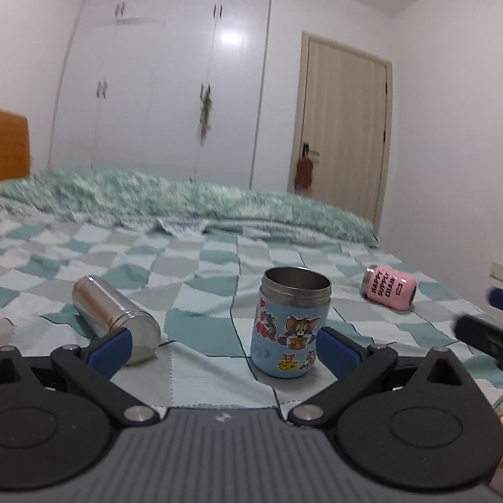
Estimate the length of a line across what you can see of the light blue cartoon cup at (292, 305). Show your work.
Actual size ≈ 13.0 cm
Edge pixels: (281, 378), (299, 267)
Size in the image = √((299 - 281)² + (378 - 267)²) = 112 px
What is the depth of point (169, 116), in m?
2.05
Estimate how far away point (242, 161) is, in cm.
217.4
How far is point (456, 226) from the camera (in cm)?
146.9
